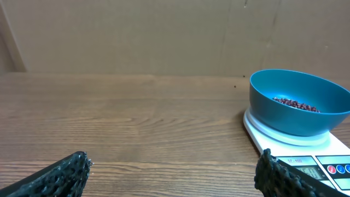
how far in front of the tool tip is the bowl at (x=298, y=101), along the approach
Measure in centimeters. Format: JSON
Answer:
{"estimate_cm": 27.6}
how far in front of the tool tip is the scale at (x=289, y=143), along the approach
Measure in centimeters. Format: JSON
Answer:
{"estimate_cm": 16.7}
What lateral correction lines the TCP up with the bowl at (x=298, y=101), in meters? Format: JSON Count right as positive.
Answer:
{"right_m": 0.270}
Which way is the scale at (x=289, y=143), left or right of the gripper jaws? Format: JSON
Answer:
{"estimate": "right"}
